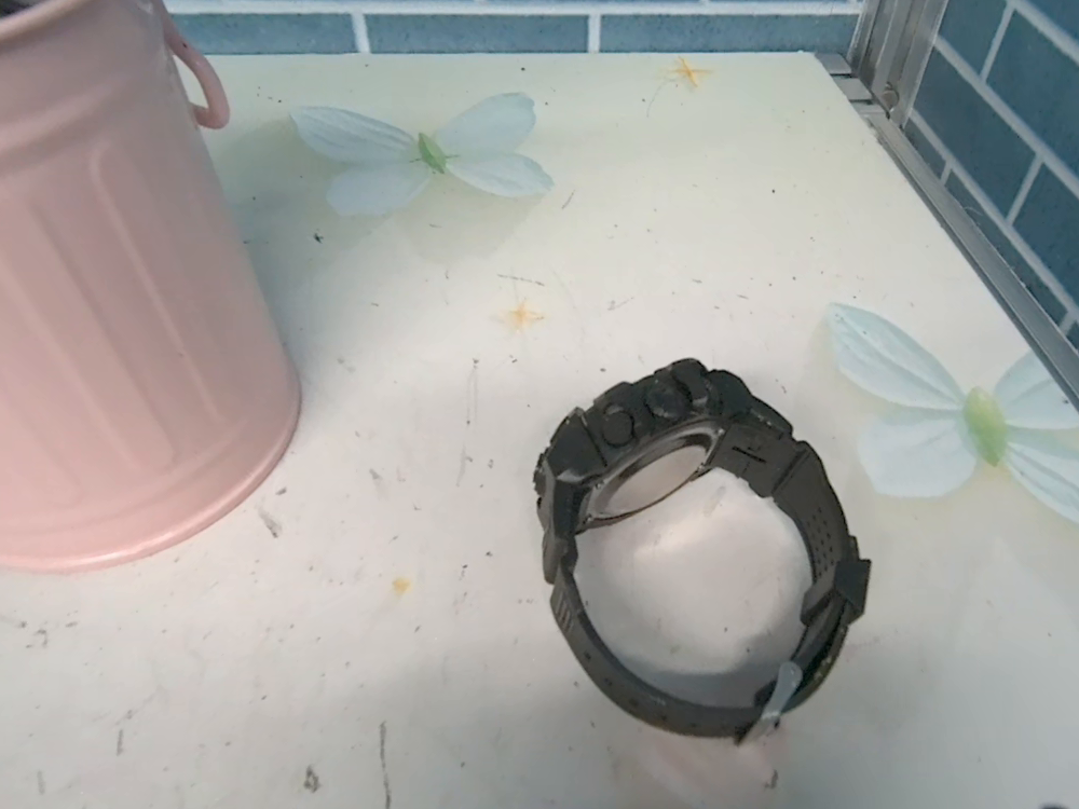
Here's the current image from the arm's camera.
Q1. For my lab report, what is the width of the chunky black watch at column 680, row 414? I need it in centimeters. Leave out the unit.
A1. 7.7

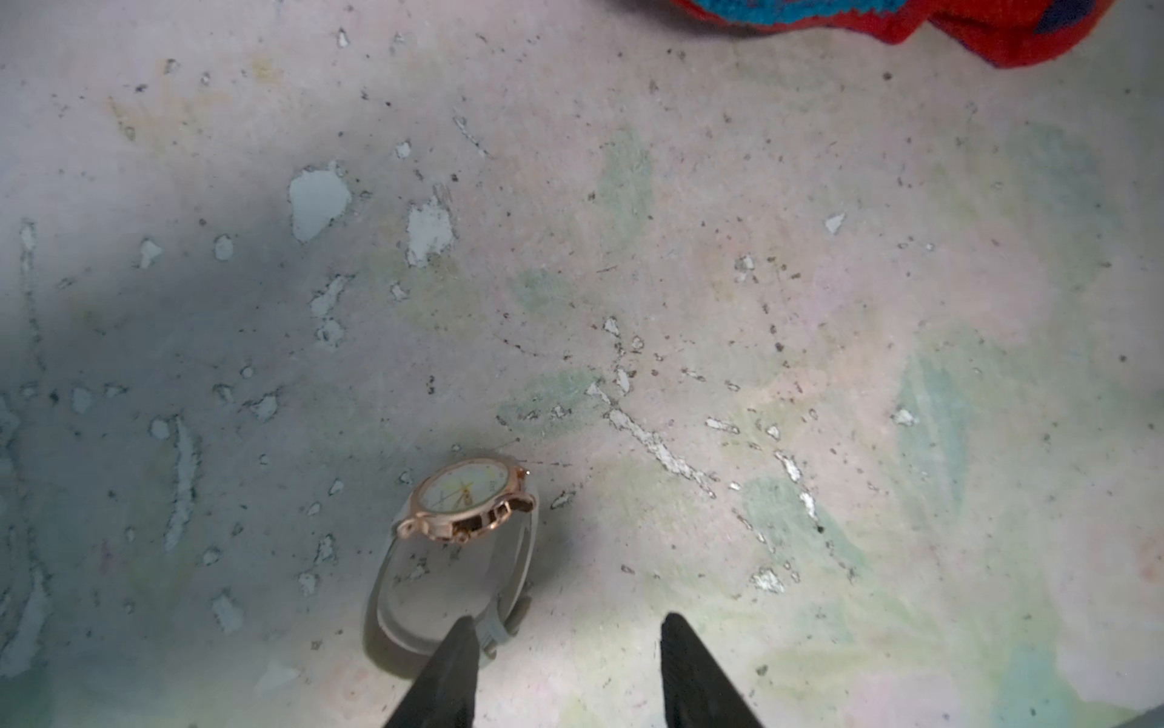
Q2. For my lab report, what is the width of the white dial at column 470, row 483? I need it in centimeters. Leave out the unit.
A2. 1.3

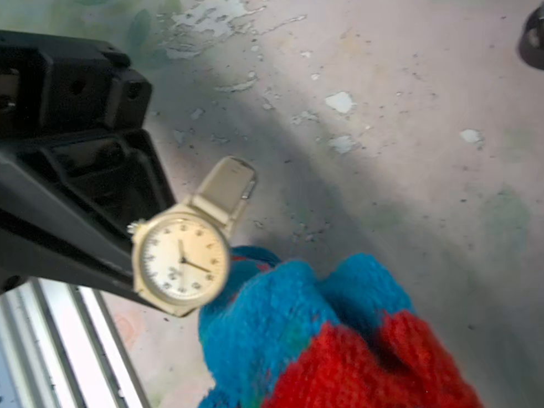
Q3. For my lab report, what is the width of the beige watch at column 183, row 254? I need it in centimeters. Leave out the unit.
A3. 2.8

